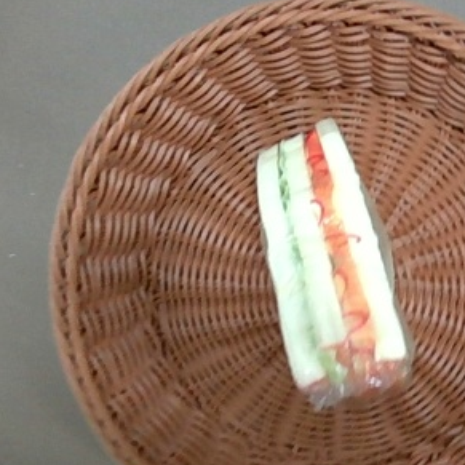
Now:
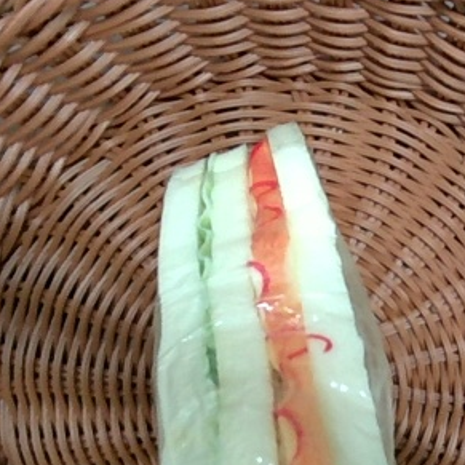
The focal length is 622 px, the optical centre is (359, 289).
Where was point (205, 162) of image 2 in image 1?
[278, 146]
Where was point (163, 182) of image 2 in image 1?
[252, 161]
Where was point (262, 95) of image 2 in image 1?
[309, 100]
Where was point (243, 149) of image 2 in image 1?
[301, 136]
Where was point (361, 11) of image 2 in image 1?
[367, 47]
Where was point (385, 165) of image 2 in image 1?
[390, 139]
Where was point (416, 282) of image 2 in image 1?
[413, 212]
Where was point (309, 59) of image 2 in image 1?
[337, 76]
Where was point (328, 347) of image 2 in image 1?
[358, 240]
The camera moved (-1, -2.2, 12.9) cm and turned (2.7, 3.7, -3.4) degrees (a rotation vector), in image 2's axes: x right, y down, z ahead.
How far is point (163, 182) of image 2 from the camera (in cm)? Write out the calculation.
Same point in image 1: (252, 161)
Lens distortion: small
Corrected for the turn = (252, 161) rotated by (-2.7, -3.7, 3.4) degrees = (218, 183)
Parallax in x = 218 - 163 = 55 px
Pixels from centre = 218 - 359 = -141 px
Depth = (focal length * move right - pixels from centre * move ahead) / parallax = (622 * (-1) - (-141) * 12.9) / 55 = (-622 - (-1818.9)) / 55 = 1196.9 / 55 = 21.8 cm
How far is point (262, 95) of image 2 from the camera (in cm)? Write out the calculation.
Same point in image 1: (309, 100)
Lens distortion: small
Corrected for the turn = (309, 100) rotated by (-2.7, -3.7, 3.4) degrees = (280, 127)
Parallax in y = 127 - 95 = 32 px
Pixels from centre = 127 - 289 = -162 px
Depth = (focal length * move down - pixels from centre * move ahead) / parallax = (622 * (-2.2) - (-162) * 12.9) / 32 = (-1368.4 - (-2089.8)) / 32 = 721.4 / 32 = 22.5 cm
